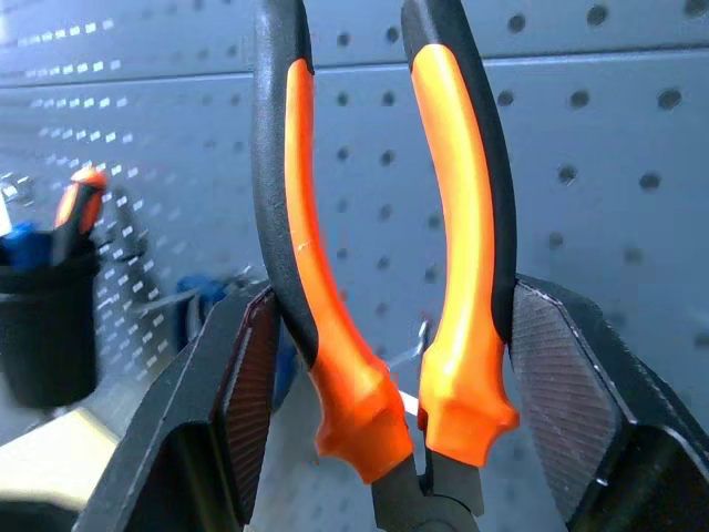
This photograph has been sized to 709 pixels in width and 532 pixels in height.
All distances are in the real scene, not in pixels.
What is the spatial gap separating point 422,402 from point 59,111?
1.340ft

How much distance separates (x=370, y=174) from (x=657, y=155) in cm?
10.9

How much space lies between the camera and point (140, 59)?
281 millimetres

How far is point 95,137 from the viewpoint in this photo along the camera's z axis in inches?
13.34

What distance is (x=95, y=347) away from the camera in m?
0.330

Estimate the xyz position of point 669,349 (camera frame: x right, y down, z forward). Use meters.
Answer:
(0.117, 0.031, 0.156)

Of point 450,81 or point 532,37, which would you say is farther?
point 532,37

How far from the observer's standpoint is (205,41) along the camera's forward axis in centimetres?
24.1

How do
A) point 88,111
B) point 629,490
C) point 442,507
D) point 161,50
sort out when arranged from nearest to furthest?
point 629,490, point 442,507, point 161,50, point 88,111

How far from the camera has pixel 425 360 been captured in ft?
0.299

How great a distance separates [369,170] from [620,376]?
0.153 meters

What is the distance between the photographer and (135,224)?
33.7 cm

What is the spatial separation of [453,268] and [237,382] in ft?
0.162

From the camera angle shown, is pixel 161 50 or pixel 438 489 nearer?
pixel 438 489

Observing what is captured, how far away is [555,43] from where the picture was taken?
0.149 m

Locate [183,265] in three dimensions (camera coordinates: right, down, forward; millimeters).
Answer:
(-120, 1, 317)

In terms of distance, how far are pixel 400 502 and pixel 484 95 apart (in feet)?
0.271

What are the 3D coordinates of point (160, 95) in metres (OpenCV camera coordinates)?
(-0.120, -0.107, 0.278)

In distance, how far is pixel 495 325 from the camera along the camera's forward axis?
0.088 m

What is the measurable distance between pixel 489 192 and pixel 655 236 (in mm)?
99

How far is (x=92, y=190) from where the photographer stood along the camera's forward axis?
0.947 ft

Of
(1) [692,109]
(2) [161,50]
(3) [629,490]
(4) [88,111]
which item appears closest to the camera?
(3) [629,490]

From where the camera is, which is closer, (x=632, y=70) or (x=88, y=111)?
(x=632, y=70)
